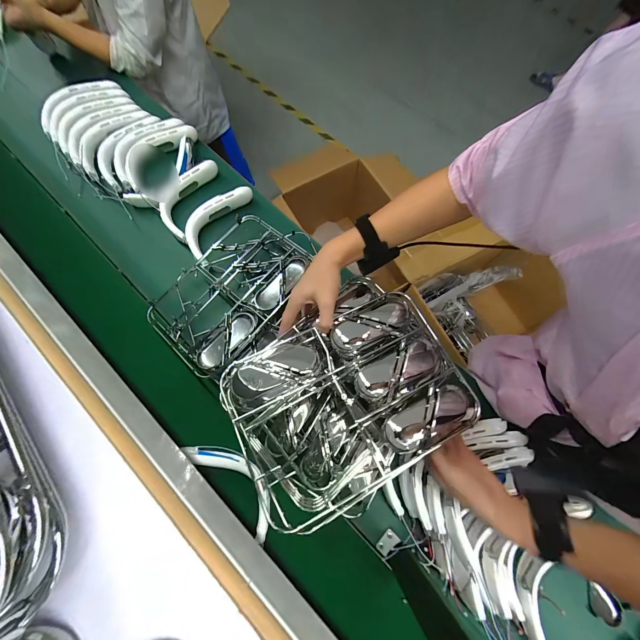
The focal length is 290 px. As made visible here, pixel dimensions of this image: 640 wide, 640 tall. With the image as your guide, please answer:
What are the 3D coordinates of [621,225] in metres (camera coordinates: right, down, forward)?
(0.190, -0.060, 0.183)

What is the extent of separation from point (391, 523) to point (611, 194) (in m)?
0.598

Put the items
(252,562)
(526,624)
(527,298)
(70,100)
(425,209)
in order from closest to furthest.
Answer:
(252,562) < (425,209) < (526,624) < (70,100) < (527,298)

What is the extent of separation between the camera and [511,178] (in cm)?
26.8

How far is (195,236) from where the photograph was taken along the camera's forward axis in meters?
0.697

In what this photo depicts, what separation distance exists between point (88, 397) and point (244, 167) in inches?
64.61

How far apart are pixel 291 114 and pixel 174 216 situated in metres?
1.773

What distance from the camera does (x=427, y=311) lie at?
3.680 ft

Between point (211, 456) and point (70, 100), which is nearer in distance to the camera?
point (211, 456)

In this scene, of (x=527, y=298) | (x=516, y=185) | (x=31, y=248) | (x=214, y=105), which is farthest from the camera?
(x=527, y=298)

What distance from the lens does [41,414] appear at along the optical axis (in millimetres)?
177

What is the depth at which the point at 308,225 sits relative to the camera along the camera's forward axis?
1566mm

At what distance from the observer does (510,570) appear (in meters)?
0.507

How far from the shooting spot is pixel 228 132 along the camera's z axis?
1420 mm

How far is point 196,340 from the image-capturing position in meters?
0.626

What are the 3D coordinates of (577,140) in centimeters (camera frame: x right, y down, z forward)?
(17.0, -11.8, 19.1)

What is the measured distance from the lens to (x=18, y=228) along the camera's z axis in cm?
72.4

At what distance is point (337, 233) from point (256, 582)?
67.98 inches

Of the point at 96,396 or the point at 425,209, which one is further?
the point at 425,209

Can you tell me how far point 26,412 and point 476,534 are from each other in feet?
2.020

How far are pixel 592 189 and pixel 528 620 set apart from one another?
0.681m

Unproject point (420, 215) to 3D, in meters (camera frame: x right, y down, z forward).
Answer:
(0.143, -0.148, 0.410)
